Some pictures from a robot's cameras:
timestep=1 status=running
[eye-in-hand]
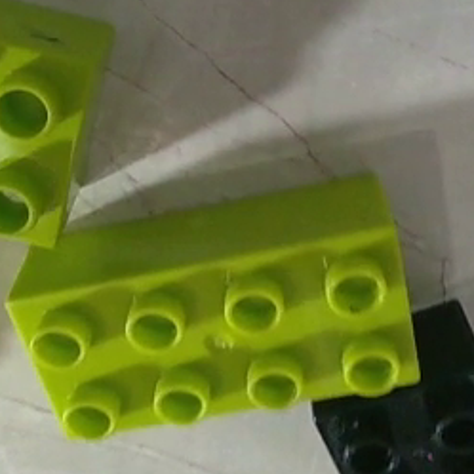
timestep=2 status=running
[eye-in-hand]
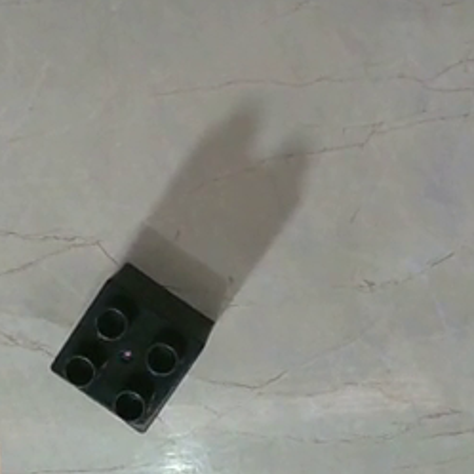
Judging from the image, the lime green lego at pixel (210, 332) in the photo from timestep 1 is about 6.1 centimetres long.
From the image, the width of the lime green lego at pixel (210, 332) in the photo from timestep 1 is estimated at 3.5 centimetres.
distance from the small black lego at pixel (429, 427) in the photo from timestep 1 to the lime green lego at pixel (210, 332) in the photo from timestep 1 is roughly 4.2 centimetres
